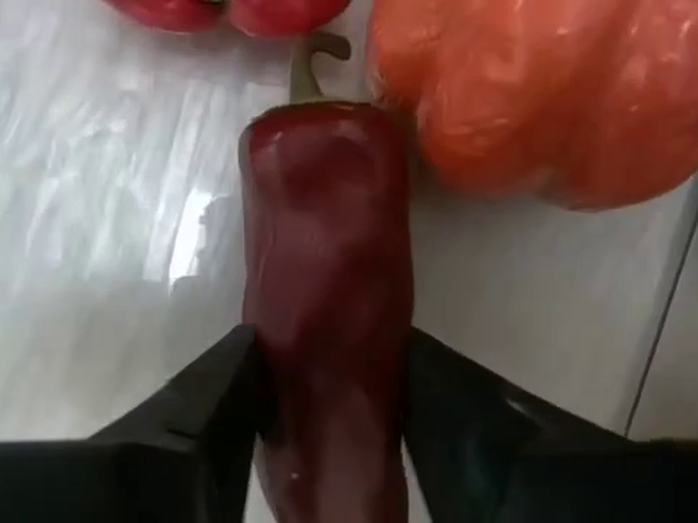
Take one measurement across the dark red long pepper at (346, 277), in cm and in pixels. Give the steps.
Physical size ≈ 3.3 cm
Opposite edges: (246, 280), (412, 276)
Apparent size = sqrt((412 - 246)^2 + (280 - 276)^2) = 166 px
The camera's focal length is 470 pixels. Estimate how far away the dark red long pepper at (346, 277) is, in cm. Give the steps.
Depth = focal length * physical size / apparent size = 470 * 3.3 / 166 = 9.3 cm
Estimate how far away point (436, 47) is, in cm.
7.6
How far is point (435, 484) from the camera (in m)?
0.080
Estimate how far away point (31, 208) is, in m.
0.119
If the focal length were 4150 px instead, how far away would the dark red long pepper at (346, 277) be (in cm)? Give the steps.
Depth = focal length * physical size / apparent size = 4150 * 3.3 / 166 = 82.5 cm
